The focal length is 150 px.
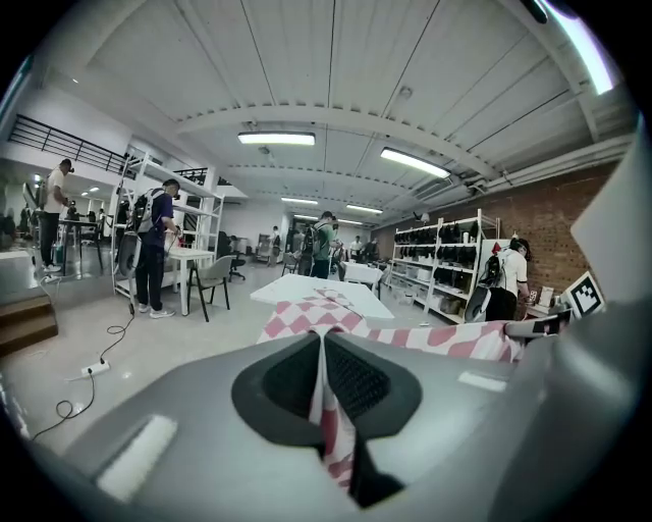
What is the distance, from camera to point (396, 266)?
4571mm

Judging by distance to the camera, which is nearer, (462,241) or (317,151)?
(462,241)

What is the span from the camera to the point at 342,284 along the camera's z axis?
3.942 feet

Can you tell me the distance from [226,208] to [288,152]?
12.030 feet

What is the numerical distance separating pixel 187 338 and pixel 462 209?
17.443 ft

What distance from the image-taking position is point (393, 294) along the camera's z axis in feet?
12.239

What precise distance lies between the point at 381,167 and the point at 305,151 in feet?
5.461

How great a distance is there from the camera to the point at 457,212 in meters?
2.925

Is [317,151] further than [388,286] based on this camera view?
No

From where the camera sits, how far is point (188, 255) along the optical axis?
1.468m

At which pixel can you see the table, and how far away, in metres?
(289, 288), 0.921 metres

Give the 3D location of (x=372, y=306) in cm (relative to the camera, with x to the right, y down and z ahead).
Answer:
(27.3, 26.8, 78.6)

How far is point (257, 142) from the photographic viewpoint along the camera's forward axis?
194.6 centimetres

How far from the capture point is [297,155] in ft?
9.659

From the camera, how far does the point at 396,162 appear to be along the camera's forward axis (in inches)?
102.69

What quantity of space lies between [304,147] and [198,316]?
3327 millimetres

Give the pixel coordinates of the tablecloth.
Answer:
(331, 420)

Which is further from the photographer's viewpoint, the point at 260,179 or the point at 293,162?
the point at 260,179

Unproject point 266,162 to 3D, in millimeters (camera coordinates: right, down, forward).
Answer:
(-1367, -2333, 3309)
